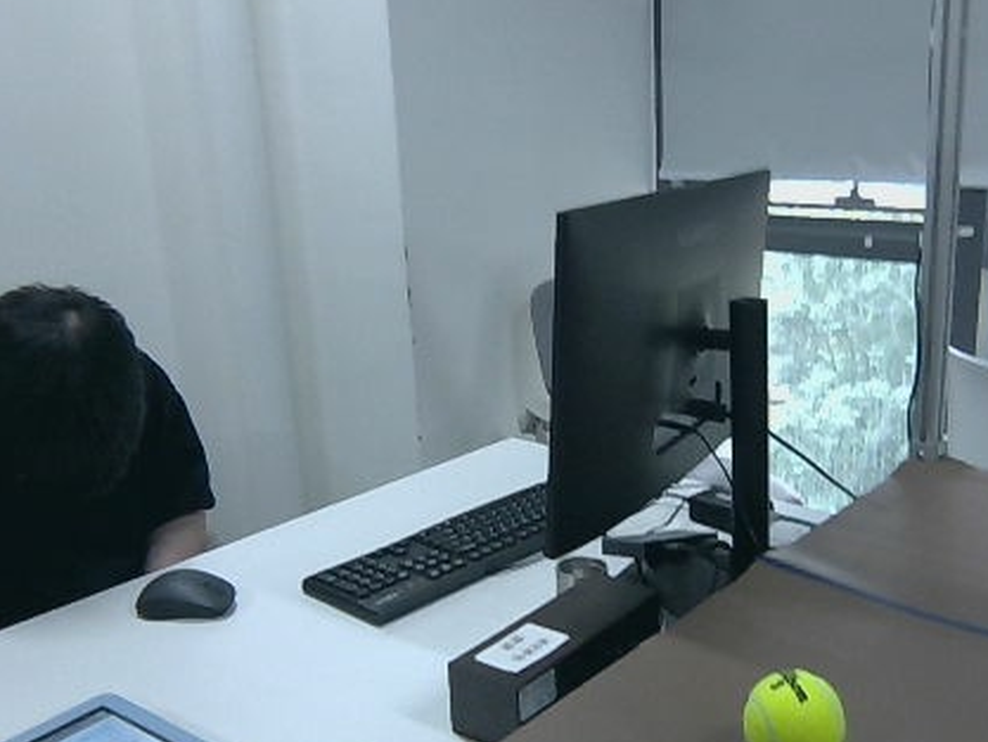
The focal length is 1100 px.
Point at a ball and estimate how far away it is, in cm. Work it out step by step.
Pixel: (794, 712)
Edge pixels: (745, 721), (844, 721)
Size in the image = 844 - 745 = 99 px
True size ≈ 6.6 cm
Depth = focal length * true size / size in the image = 1100 * 6.6 / 99 = 73.3 cm
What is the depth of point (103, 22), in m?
2.31
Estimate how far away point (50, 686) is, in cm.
106.4
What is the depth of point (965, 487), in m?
1.25
